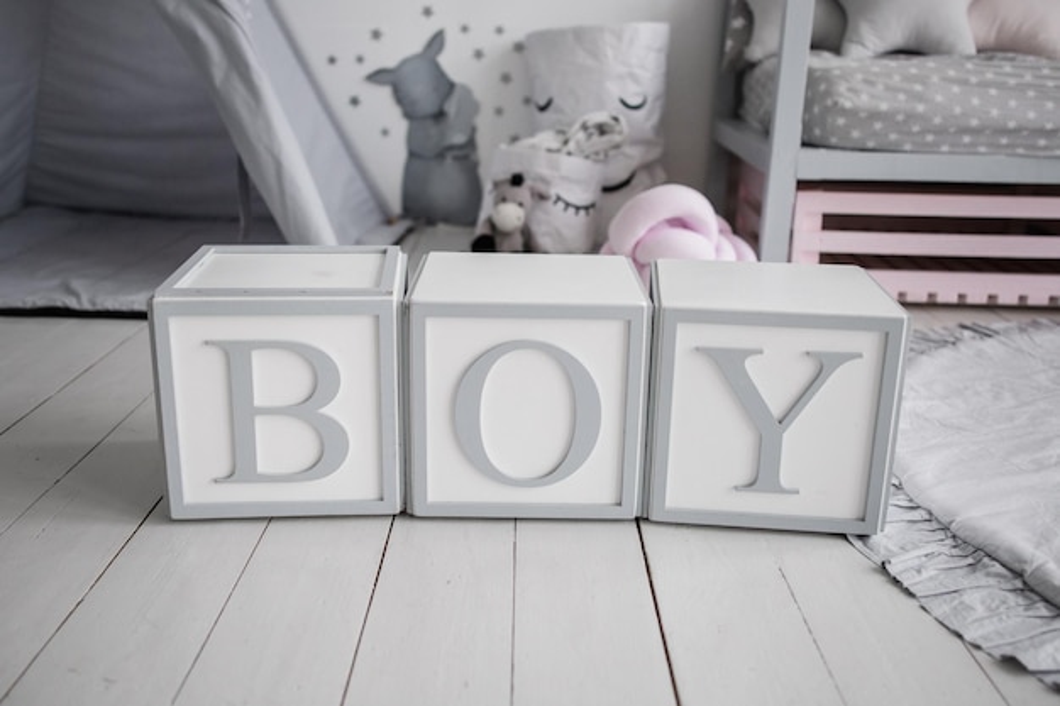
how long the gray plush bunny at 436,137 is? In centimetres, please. roughly 42.1 centimetres
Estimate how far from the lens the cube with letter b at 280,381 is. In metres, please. roughly 1.997 metres
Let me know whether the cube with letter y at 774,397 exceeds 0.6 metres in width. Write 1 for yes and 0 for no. 0
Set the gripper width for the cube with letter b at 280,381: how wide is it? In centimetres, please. roughly 29.1 centimetres
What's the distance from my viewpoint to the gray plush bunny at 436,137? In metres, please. roughly 3.828 metres
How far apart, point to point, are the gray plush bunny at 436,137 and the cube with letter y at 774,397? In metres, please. roughly 1.982 metres
